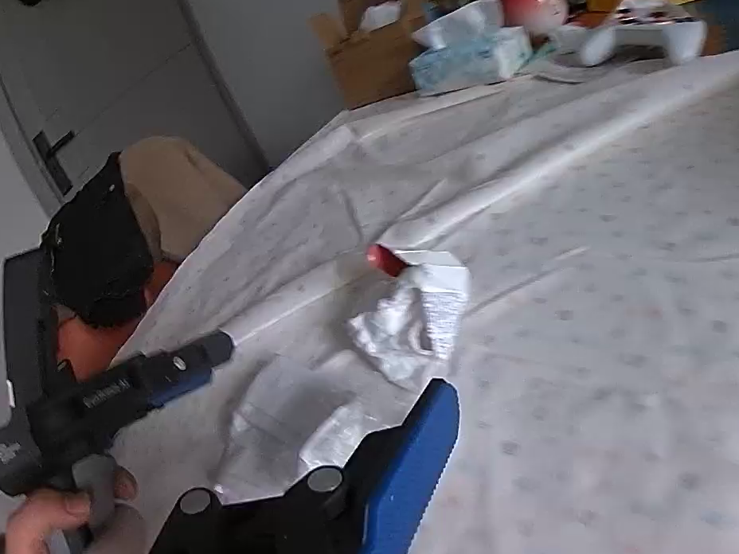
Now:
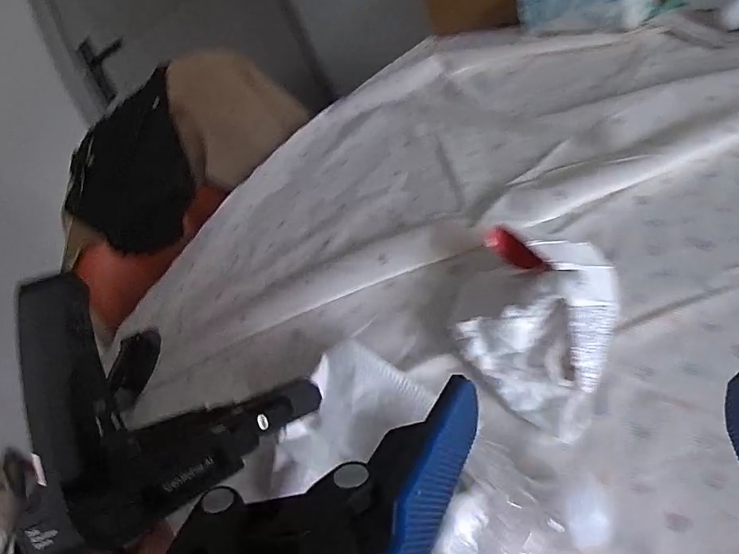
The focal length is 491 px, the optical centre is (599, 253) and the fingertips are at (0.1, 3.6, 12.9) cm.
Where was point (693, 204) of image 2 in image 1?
[536, 212]
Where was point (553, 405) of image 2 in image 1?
[419, 372]
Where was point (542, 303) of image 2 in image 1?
[403, 293]
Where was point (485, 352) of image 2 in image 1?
[369, 339]
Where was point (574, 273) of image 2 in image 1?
[423, 266]
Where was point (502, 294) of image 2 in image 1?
[381, 296]
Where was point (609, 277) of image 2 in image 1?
[463, 275]
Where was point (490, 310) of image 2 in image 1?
[371, 306]
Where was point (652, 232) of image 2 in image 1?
[502, 238]
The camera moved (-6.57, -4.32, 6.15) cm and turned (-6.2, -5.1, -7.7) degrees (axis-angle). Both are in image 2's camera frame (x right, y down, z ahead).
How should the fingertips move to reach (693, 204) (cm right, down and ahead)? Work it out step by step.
Same point in image 1: (536, 212)
Lens distortion: small
With the camera's turn undone = (536, 212) rotated by (6.2, 5.1, 7.7) degrees = (589, 153)
Disparity in x = 589 − 693 = -104 px
Pixels from centre = 589 − 599 = -10 px
Depth = (focal length × move right − pixels from centre × move ahead) ÷ disparity = (491 × (-6.57) − (-10) × 6.15) ÷ (-104) = (-3225.87 − (-61.5)) ÷ (-104) = -3164.37 ÷ (-104) = 30.4 cm
Right of the camera = (x − centre x) × depth ÷ focal length = (693 − 599) × 30.4 ÷ 491 = 5.8 cm
Down from the camera = (y − centre y) × depth ÷ focal length = (204 − 253) × 30.4 ÷ 491 = -3.0 cm
From the fingertips = (right, down, depth) − fingertips = (5.8, -3.0, 30.4) − (0.1, 3.6, 12.9) = (5.7, -6.6, 17.5) cm
Is that point where the fingertips would close? no
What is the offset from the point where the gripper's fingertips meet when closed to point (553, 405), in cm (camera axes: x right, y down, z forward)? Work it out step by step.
Same point in image 1: (419, 372)
Lens distortion: large, but it has little effect on this depth
With the camera's turn undone = (419, 372) rotated by (6.2, 5.1, 7.7) degrees = (460, 294)
Disparity in y = 294 − 405 = -111 px
Pixels from centre = 294 − 253 = 41 px
Depth = (focal length × move down − pixels from centre × move ahead) ÷ disparity = (491 × (-4.32) − 41 × 6.15) ÷ (-111) = (-2121.12 − 252.15) ÷ (-111) = -2373.27 ÷ (-111) = 21.4 cm
Right of the camera ≈ -2.1 cm
Down from the camera ≈ 6.9 cm
From the fingertips = (right, down, depth) − fingertips = (-2.1, 6.9, 21.4) − (0.1, 3.6, 12.9) = (-2.2, 3.3, 8.5) cm
Is that point where the fingertips would close? no
